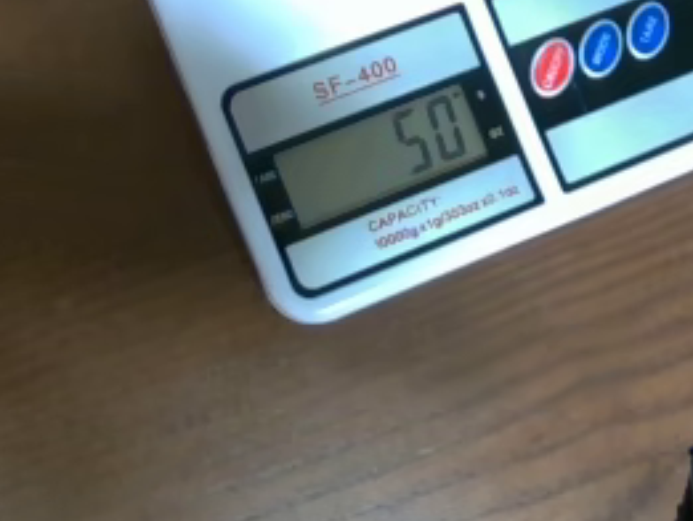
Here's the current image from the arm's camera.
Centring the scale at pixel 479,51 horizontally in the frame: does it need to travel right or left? Left
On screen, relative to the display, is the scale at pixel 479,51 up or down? Up
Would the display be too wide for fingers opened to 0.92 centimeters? Yes
